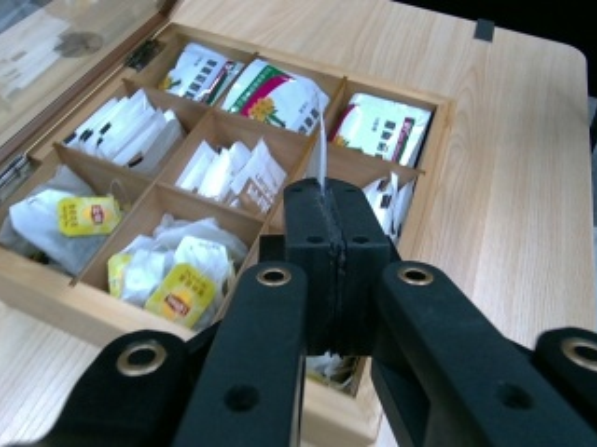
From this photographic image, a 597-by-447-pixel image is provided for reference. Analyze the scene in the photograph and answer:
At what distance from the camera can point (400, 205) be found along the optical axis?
23.7 cm

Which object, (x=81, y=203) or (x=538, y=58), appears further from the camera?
(x=538, y=58)

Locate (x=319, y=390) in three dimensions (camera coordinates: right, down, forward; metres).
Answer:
(0.009, 0.068, 0.166)

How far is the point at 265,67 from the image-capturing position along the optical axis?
0.292 meters

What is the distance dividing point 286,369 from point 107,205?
21.0cm

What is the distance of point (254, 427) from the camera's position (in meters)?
0.047

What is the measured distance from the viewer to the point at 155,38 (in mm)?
306

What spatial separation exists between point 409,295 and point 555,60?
0.515 metres

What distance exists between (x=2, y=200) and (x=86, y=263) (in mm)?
68

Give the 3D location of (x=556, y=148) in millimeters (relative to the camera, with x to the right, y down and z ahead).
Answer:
(237, -69, 374)

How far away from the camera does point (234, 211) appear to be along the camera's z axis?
0.218 m

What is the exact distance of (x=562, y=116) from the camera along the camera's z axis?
1.319ft

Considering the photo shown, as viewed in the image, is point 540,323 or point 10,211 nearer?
point 10,211

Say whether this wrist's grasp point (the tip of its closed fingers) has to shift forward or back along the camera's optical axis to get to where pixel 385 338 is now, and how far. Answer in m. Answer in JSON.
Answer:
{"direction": "back", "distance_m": 0.030}

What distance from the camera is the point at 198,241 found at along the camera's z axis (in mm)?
218

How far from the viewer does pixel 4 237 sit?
0.204 metres

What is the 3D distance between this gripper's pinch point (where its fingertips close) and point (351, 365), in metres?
0.108

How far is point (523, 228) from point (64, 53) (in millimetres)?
334

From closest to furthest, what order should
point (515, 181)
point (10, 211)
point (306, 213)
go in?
1. point (306, 213)
2. point (10, 211)
3. point (515, 181)

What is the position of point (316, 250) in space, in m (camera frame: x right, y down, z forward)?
(0.004, 0.006, 0.084)

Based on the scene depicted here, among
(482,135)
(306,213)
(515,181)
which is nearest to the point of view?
(306,213)

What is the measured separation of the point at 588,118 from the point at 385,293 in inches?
17.42

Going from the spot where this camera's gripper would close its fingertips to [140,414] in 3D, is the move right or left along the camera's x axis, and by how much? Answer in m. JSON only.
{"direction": "left", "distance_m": 0.022}

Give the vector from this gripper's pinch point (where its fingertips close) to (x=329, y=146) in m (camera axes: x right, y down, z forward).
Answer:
(0.016, -0.043, 0.144)

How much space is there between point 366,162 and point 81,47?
0.180 metres

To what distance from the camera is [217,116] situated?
26.6cm

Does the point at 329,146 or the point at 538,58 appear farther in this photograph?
the point at 538,58
